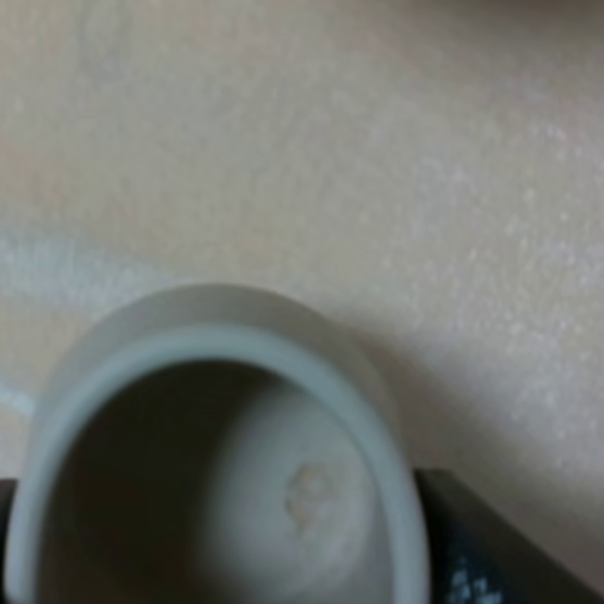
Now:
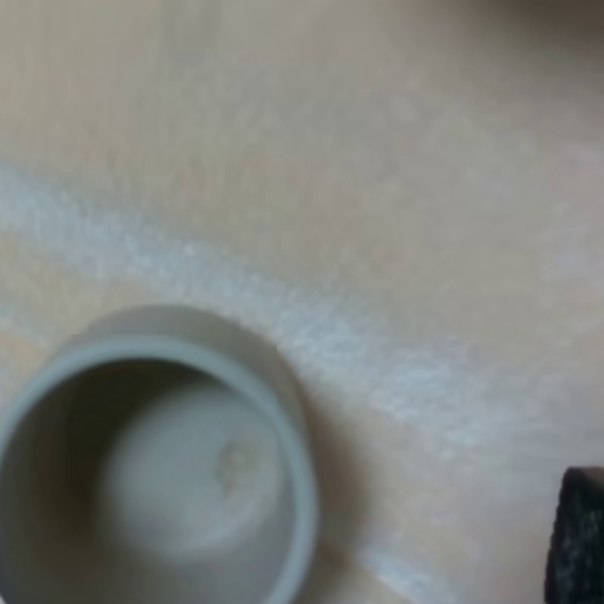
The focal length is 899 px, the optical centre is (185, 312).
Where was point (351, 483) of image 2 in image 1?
hidden
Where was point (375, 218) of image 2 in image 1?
[321, 228]
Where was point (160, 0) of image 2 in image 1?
[67, 14]
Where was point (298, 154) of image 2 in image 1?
[232, 166]
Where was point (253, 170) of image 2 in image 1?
[186, 188]
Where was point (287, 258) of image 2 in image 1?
[232, 277]
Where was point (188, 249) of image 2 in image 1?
[127, 275]
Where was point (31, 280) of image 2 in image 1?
out of view
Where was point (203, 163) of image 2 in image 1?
[132, 184]
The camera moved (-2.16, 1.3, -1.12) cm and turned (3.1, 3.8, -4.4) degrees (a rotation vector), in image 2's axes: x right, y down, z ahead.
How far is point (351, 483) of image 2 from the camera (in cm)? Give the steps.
Same point in image 1: hidden, so can't triangulate
Depth by eye ≈ 17.8 cm
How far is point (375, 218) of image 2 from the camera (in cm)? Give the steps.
Same point in image 1: (321, 228)
Lens distortion: small
Without the rotation = (321, 228) rotated by (-3.1, -3.8, 4.4) degrees = (264, 286)
Disparity in x = 264 - 375 = -111 px
Pixels from centre = 264 - 185 = 79 px
Depth = (focal length · move right - pixels from centre · move ahead) / disparity = (899 · (-2.16) - 79 · (-1.12)) / (-111) = (-1941.84 - (-88.48)) / (-111) = -1853.36 / (-111) = 16.7 cm
